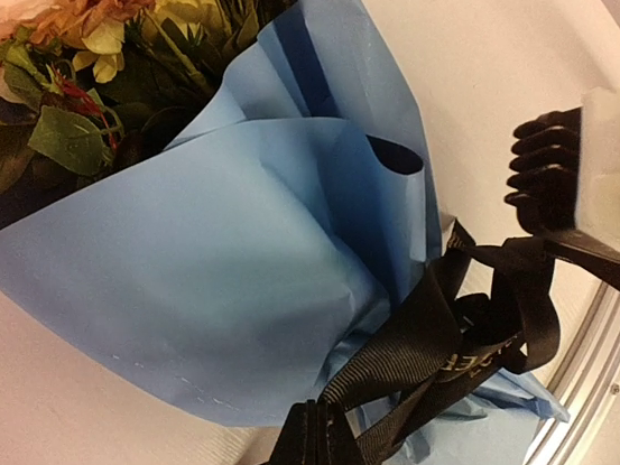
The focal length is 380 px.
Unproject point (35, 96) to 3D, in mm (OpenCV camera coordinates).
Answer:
(-119, -57, 128)

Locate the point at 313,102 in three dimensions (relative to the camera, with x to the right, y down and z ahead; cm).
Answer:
(0.1, -6.0, 17.0)

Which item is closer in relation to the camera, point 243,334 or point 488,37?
point 243,334

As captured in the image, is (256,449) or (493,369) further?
(256,449)

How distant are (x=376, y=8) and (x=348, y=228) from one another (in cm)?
18.7

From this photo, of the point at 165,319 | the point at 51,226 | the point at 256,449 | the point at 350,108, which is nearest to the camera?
the point at 51,226

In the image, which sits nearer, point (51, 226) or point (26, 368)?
point (51, 226)

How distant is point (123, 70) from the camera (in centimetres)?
15.2

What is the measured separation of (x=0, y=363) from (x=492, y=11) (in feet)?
1.461

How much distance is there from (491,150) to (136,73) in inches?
9.35

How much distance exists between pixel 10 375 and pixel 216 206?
17.3 cm

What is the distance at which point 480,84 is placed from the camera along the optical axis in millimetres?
258

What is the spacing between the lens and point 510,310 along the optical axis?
5.41 inches

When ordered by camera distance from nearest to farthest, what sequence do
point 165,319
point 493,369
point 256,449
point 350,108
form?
point 165,319
point 493,369
point 350,108
point 256,449

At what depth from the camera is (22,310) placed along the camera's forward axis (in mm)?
163

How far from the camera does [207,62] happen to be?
0.148 m

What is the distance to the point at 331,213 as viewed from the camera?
14.2cm

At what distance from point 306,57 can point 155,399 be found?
0.618ft

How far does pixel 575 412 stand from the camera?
0.254 m

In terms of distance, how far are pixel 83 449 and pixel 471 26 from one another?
0.403 metres

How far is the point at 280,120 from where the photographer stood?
119mm

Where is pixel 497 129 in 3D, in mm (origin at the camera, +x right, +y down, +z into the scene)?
(142, -78, 259)

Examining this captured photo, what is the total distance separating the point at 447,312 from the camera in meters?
0.135
